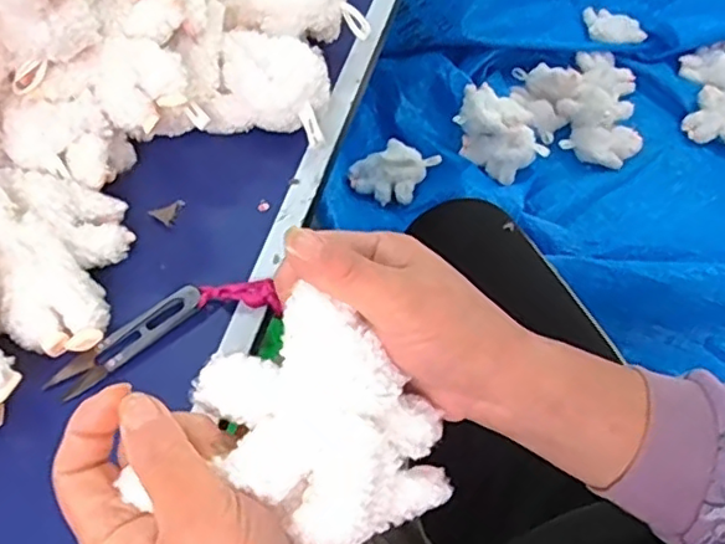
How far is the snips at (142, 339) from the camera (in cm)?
43.1
